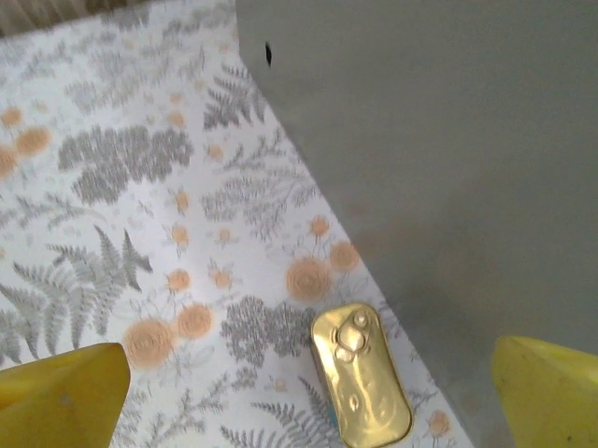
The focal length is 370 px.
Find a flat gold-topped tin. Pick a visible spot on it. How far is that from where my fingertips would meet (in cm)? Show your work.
Where the fingertips would meet: pixel (309, 357), depth ≈ 9.4 cm
Flat gold-topped tin: pixel (361, 374), depth ≈ 26.4 cm
Ahead = object depth - fingertip depth = 26.4 - 9.4 = 17.0 cm
Right of the fingertips ≈ 4.1 cm
Down from the fingertips ≈ 7.5 cm
Straight-line distance = √(ahead² + right² + down²) = √(17.0² + 4.1² + 7.5²) = 19.0 cm
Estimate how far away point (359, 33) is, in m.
0.20
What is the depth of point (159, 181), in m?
0.36
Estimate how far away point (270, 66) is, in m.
0.35
